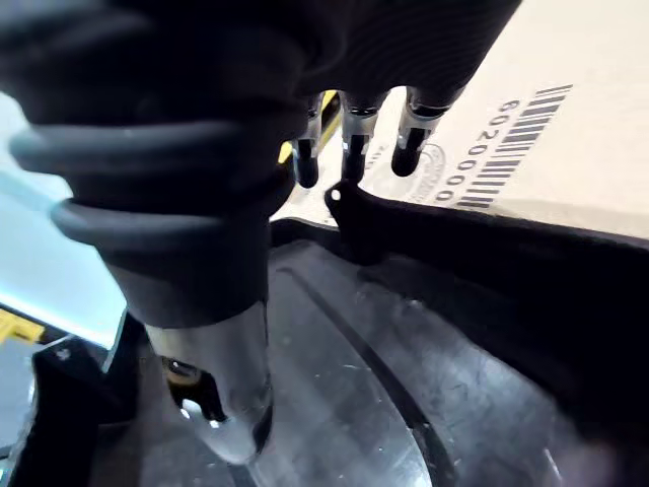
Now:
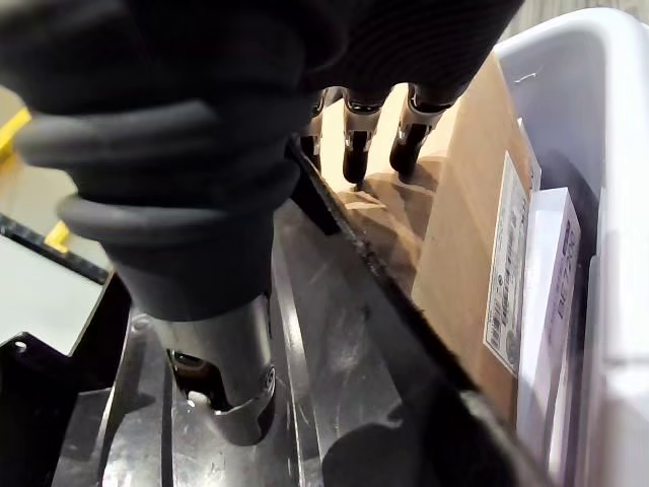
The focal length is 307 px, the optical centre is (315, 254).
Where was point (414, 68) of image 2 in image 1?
on the gripper
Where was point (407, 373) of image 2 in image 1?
on the gripper
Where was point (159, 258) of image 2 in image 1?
on the gripper
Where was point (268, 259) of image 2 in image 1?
on the gripper
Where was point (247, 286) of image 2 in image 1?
on the gripper
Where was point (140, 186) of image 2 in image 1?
on the gripper
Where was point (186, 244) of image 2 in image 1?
on the gripper
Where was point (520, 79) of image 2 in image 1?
out of view
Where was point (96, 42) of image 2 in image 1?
on the gripper
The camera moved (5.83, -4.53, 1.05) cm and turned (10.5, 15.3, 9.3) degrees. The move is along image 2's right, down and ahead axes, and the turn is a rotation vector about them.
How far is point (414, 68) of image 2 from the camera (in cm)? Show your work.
Match in image 1: it moves with the camera, so can't triangulate
Depth ≈ 7.5 cm
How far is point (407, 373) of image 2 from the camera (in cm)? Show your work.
Match in image 1: it moves with the camera, so can't triangulate
Depth ≈ 7.8 cm
